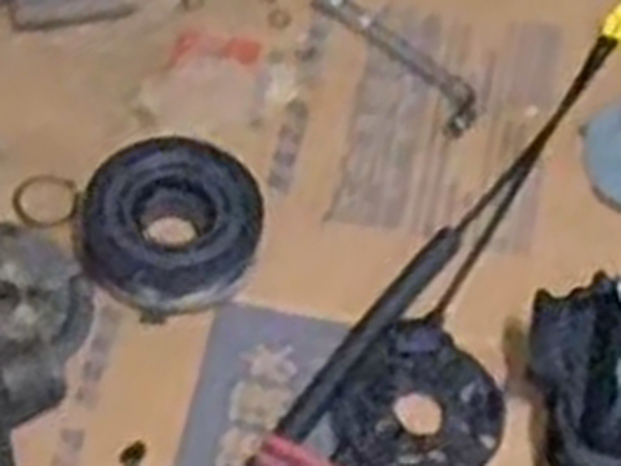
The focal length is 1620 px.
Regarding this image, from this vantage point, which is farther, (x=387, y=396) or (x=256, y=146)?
(x=256, y=146)

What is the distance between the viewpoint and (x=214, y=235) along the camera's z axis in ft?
3.188

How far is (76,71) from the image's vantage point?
1.081 m

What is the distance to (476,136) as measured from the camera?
3.462 ft

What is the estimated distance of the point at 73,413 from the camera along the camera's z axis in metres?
0.910

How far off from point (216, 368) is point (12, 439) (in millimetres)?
131

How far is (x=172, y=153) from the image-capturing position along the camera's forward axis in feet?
3.197

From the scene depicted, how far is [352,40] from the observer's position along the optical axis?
109.8 centimetres

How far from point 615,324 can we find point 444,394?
102 millimetres

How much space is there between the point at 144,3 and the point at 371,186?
0.723ft

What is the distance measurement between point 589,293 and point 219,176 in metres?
0.230

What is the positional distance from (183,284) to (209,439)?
107 mm

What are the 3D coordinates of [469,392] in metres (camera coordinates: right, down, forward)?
(0.090, 0.090, 0.917)

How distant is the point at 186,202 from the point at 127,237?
4.1cm

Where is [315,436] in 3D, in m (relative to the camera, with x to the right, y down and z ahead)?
(0.003, 0.113, 0.898)

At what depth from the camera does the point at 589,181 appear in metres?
1.039

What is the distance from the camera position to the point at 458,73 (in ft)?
3.571

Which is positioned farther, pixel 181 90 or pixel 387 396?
pixel 181 90

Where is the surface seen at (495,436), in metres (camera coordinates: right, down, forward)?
(0.102, 0.113, 0.899)

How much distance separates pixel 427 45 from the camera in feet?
3.611
